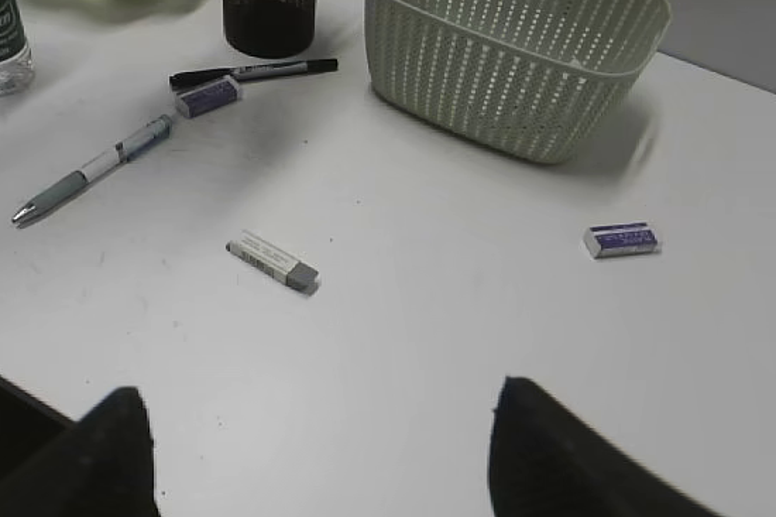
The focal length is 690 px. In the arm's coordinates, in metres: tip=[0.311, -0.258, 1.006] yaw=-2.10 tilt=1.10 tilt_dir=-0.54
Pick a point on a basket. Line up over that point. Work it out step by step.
Basket: pixel (517, 65)
Where the gripper would land: below the picture
Gap right in the picture ≈ 0.133 m
Gap up in the picture ≈ 0.336 m
Picture right, in the arm's axes = (cos(yaw), sin(yaw)) = (cos(-2.10), sin(-2.10)) = (-0.505, -0.863)
Picture up, in the arm's axes = (-sin(yaw), cos(yaw)) = (0.863, -0.505)
Move = gap right · picture right + gap up · picture up = 0.133 · (-0.505, -0.863) + 0.336 · (0.863, -0.505) = (0.223, -0.284) m
New position = tip + move = (0.311, -0.258) + (0.223, -0.284) = (0.534, -0.542) m
Length of the move = √(0.223² + (-0.284)²) = 0.361 m
Lined up to begin with (within 0.02 m)? 0.361 ≥ 0.02, so no
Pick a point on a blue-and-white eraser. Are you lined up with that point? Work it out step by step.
Blue-and-white eraser: pixel (635, 238)
Where the gripper would land: below the picture
Gap right in the picture ≈ 0.217 m
Gap up in the picture ≈ 0.255 m
Picture right, in the arm's axes = (cos(yaw), sin(yaw)) = (cos(-2.10), sin(-2.10)) = (-0.505, -0.863)
Picture up, in the arm's axes = (-sin(yaw), cos(yaw)) = (0.863, -0.505)
Move = gap right · picture right + gap up · picture up = 0.217 · (-0.505, -0.863) + 0.255 · (0.863, -0.505) = (0.110, -0.316) m
New position = tip + move = (0.311, -0.258) + (0.110, -0.316) = (0.421, -0.574) m
Length of the move = √(0.110² + (-0.316)²) = 0.335 m
Lined up (within 0.02 m)? 0.335 ≥ 0.02, so no
